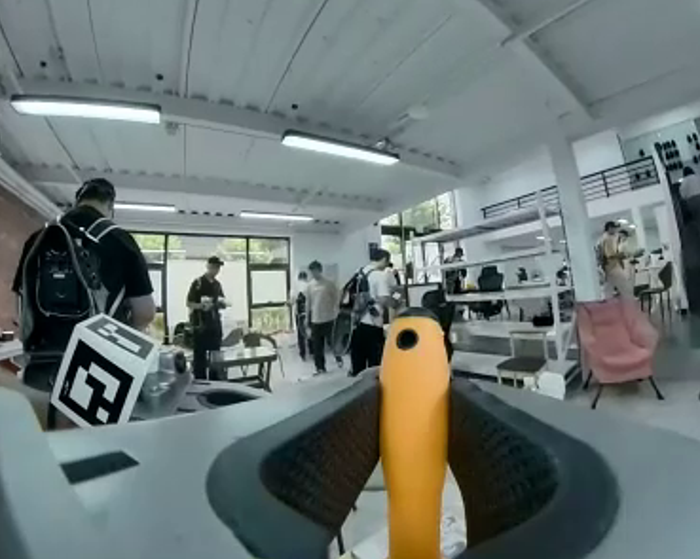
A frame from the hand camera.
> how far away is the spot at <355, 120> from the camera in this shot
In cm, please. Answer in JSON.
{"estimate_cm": 267.4}
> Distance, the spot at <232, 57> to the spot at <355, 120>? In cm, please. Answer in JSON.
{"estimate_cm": 132.4}
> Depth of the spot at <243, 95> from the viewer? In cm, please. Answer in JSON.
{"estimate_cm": 223.8}
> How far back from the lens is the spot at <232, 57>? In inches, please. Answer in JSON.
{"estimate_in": 69.3}
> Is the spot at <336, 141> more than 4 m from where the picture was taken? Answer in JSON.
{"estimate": false}
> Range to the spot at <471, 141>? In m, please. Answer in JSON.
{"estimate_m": 2.992}
